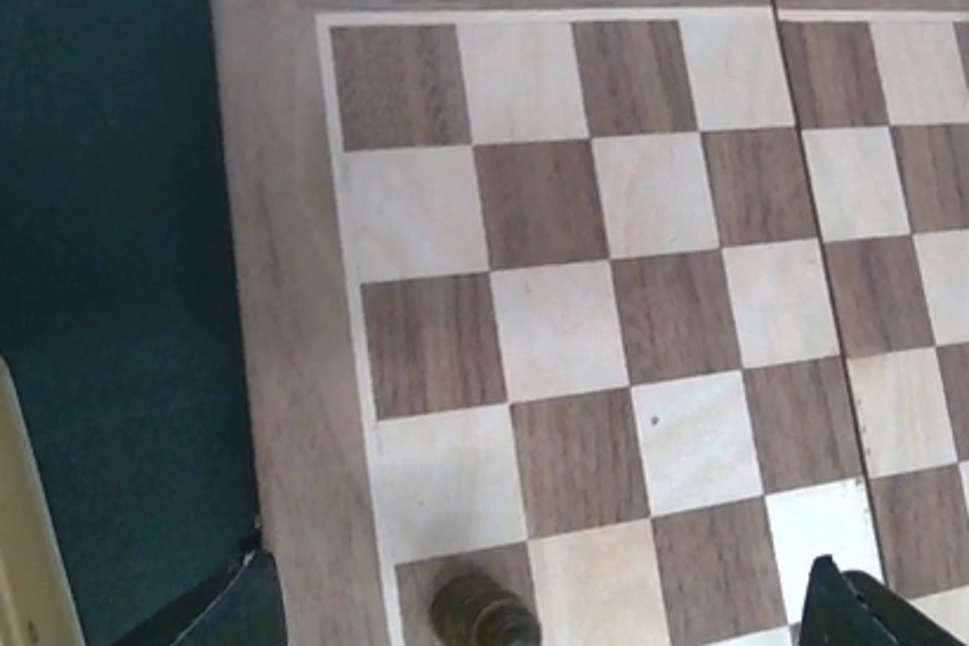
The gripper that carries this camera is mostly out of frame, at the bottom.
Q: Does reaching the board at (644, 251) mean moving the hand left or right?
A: right
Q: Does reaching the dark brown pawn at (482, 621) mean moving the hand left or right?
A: left
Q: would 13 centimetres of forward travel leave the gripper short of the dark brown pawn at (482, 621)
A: Nope.
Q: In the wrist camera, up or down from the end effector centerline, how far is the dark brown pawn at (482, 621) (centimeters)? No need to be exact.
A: down 5
